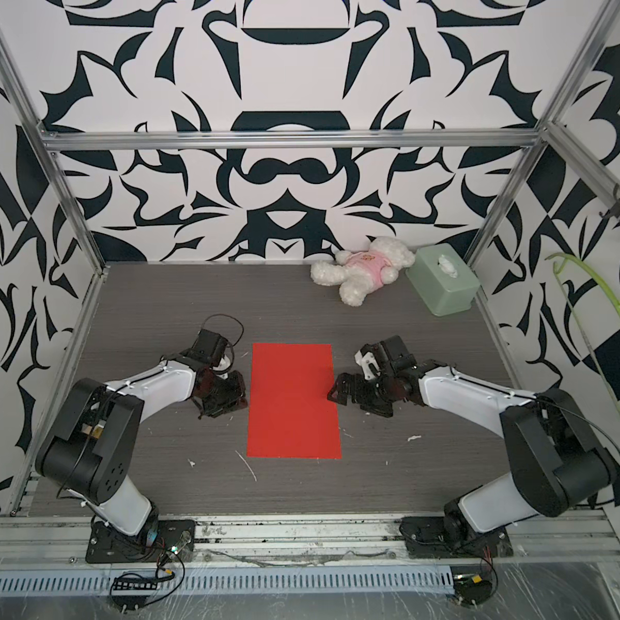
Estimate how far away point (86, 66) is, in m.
0.83
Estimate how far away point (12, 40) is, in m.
0.79
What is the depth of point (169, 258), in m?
1.25
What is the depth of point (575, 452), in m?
0.47
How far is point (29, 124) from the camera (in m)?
0.89
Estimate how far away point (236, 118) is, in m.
0.92
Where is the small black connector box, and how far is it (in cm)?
(468, 587), 73.0 cm
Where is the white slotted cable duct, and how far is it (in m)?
(238, 582), 0.717 m
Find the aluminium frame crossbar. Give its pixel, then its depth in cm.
(520, 138), 94.5 cm
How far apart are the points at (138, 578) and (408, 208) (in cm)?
108.2
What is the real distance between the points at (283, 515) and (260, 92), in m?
0.90
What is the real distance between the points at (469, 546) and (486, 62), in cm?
95.3
